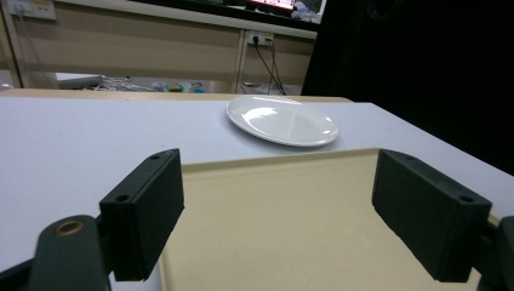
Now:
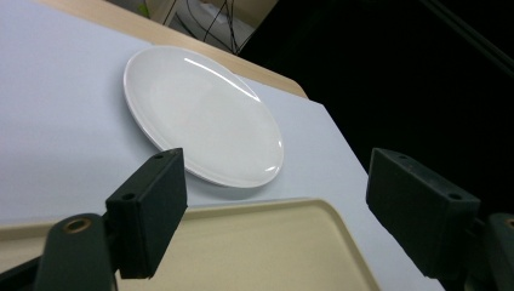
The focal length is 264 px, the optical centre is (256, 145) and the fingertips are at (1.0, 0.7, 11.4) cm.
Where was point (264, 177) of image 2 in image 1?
[325, 138]
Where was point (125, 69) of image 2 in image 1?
[226, 108]
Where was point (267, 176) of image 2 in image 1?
[328, 137]
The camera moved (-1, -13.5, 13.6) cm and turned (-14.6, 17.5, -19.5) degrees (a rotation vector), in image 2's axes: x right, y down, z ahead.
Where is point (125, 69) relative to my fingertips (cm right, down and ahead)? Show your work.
Same point in image 1: (226, 108)
Lens distortion: small
Without the rotation = (226, 108) rotated by (14.6, -17.5, 19.5) degrees = (164, 5)
Disparity in y = 5 − 69 = -64 px
Pixels from centre = 5 − 145 = -140 px
Depth = (focal length × move down − pixels from centre × move ahead) / disparity = (264 × (-13.5) − (-140) × 13.6) / (-64) = (-3564 − (-1904)) / (-64) = -1660 / (-64) = 25.9 cm
Right of the camera ≈ -13.0 cm
Down from the camera ≈ -7.5 cm
Offset = (right, down, depth) − fingertips = (-13.0, -7.5, 25.9) − (1.0, 0.7, 11.4) = (-14.0, -8.2, 14.5) cm
Would closing now pinch that exact spot? no
